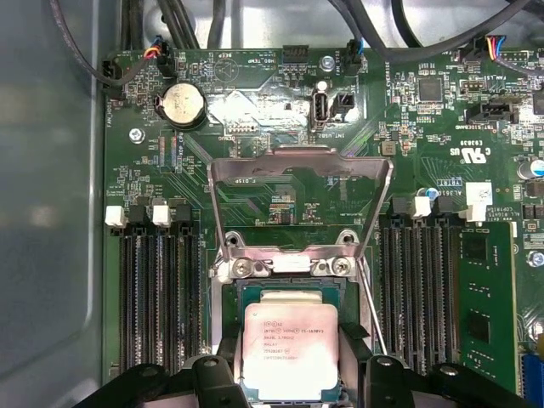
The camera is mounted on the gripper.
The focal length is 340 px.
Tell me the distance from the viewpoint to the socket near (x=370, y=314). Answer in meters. 0.160
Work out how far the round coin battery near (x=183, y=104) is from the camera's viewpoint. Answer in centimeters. 16.1
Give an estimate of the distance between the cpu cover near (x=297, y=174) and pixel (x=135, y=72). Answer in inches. 3.5
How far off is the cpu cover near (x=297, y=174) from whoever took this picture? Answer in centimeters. 16.5
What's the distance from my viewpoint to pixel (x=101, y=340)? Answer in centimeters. 15.9
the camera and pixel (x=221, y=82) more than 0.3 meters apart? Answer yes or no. No
